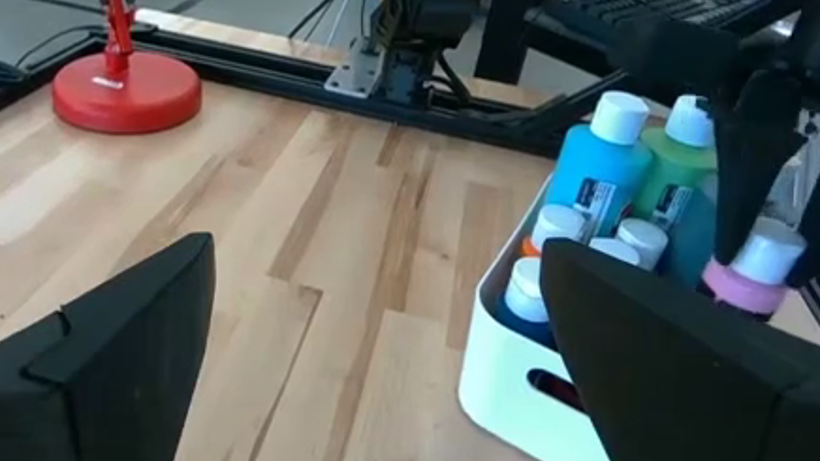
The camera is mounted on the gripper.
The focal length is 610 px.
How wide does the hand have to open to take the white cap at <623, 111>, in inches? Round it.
About 1 in

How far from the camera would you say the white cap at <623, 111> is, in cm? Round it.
About 34 cm

